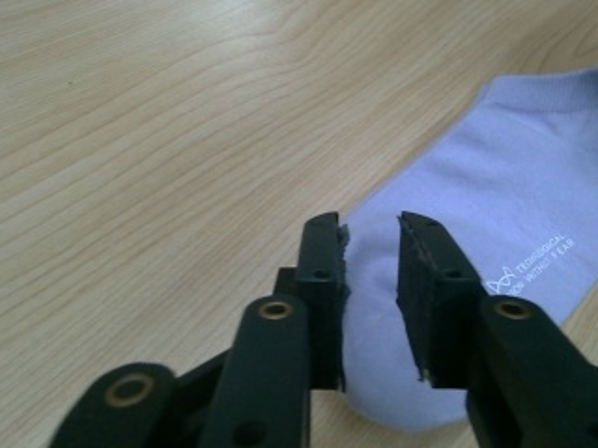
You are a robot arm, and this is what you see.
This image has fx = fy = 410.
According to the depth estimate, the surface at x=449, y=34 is 21.9 centimetres from the camera.
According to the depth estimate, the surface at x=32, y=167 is 17.6 centimetres from the camera.
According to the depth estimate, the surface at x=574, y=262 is 15.4 centimetres from the camera.
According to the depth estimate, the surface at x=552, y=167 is 16.6 centimetres from the camera.
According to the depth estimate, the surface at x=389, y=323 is 12.2 centimetres from the camera.
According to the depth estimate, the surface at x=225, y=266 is 15.6 centimetres from the camera.
